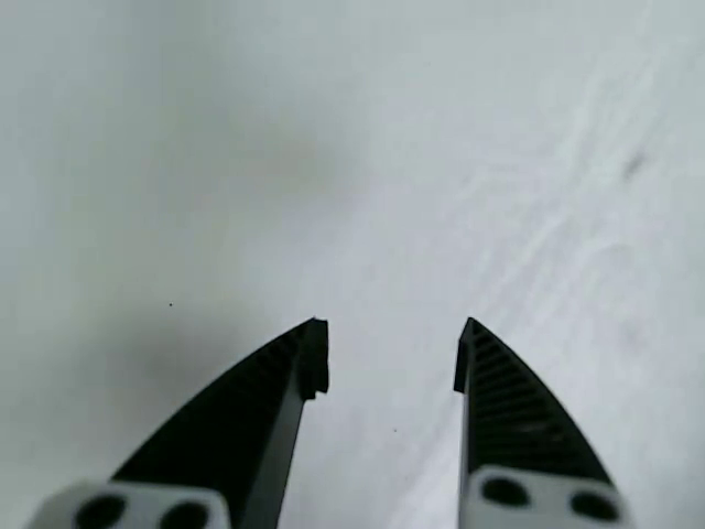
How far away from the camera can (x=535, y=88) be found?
0.207 metres

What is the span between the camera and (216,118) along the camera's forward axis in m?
0.219

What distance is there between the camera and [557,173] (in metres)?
0.204

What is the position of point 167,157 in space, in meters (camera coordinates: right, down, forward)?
(-0.081, -0.048, 0.220)

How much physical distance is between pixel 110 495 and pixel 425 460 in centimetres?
15.0

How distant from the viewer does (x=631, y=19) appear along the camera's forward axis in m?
0.205

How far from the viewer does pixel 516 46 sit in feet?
0.683

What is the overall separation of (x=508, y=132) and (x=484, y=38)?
42 millimetres

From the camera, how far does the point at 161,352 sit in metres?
0.216

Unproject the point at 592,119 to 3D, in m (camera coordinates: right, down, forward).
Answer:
(0.098, -0.059, 0.204)

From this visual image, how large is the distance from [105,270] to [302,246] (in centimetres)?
8.8

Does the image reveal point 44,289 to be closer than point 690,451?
No

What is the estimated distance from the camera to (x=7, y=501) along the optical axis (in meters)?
0.219

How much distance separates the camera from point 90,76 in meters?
0.226

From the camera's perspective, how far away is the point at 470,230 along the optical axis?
20.6 centimetres

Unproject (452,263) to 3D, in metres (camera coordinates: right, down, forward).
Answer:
(0.041, 0.000, 0.206)

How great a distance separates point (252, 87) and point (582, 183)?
145 mm

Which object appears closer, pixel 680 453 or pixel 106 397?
pixel 680 453

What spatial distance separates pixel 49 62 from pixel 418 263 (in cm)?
19.2

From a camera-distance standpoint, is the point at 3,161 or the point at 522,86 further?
the point at 3,161

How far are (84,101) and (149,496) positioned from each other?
0.207 meters
